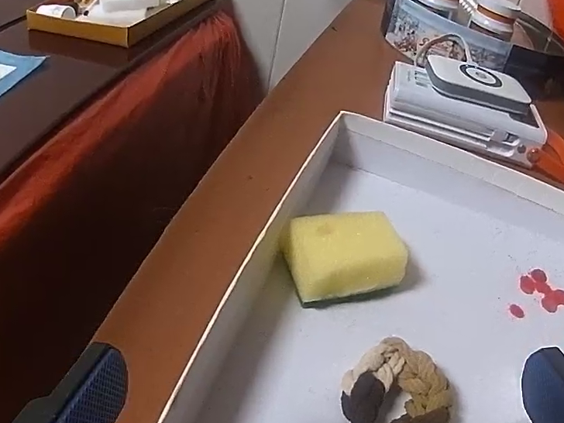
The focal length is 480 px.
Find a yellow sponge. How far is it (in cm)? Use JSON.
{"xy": [345, 254], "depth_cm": 24.4}
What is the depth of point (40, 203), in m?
0.40
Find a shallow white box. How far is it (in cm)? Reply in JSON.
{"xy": [245, 273], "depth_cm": 21.5}
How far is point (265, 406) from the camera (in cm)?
20.4
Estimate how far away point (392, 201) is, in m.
0.33
